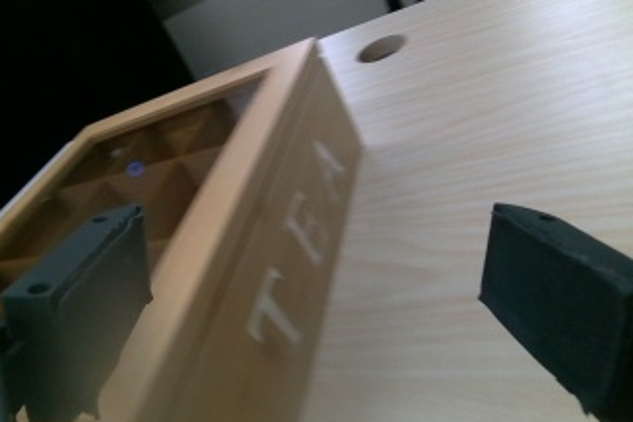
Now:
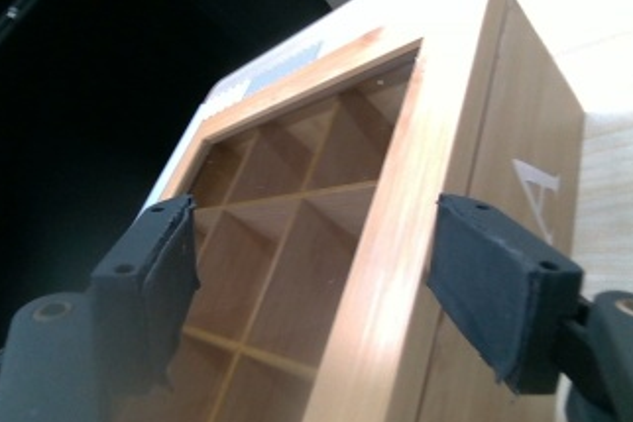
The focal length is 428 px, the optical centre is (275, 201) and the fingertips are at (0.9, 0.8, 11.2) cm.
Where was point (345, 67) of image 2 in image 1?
[218, 84]
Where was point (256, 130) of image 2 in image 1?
[138, 133]
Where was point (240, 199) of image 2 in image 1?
[120, 172]
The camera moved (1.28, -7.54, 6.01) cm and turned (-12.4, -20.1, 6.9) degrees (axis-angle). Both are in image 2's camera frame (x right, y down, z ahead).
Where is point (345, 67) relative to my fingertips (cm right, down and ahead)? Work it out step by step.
Match in image 1: (218, 84)
Lens distortion: small
With the camera's turn undone = (218, 84) rotated by (12.4, 20.1, -6.9) degrees = (351, -27)
Disparity in y = -27 - 67 = -94 px
Pixels from centre = -27 - 201 = -228 px
Depth = (focal length × move down - pixels from centre × move ahead) / disparity = (428 × (-7.54) - (-228) × 6.01) / (-94) = (-3227.12 - (-1370.28)) / (-94) = -1856.84 / (-94) = 19.8 cm
Right of the camera = (x - centre x) × depth / focal length = (345 - 275) × 19.8 / 428 = 3.2 cm
Down from the camera = (y - centre y) × depth / focal length = (67 - 201) × 19.8 / 428 = -6.2 cm
From the fingertips = (right, down, depth) - fingertips = (3.2, -6.2, 19.8) - (0.9, 0.8, 11.2) = (2.3, -7.0, 8.6) cm
Between the fingers? no
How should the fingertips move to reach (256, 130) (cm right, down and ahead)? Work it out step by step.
Match in image 1: (138, 133)
Lens distortion: small
With the camera's turn undone = (138, 133) rotated by (12.4, 20.1, -6.9) degrees = (277, 47)
Disparity in y = 47 - 130 = -83 px
Pixels from centre = 47 - 201 = -154 px
Depth = (focal length × move down - pixels from centre × move ahead) / disparity = (428 × (-7.54) - (-154) × 6.01) / (-83) = (-3227.12 - (-925.54)) / (-83) = -2301.58 / (-83) = 27.7 cm
Right of the camera = (x - centre x) × depth / focal length = (256 - 275) × 27.7 / 428 = -1.2 cm
Down from the camera = (y - centre y) × depth / focal length = (130 - 201) × 27.7 / 428 = -4.6 cm
From the fingertips = (right, down, depth) - fingertips = (-1.2, -4.6, 27.7) - (0.9, 0.8, 11.2) = (-2.1, -5.4, 16.5) cm
Between the fingers? no
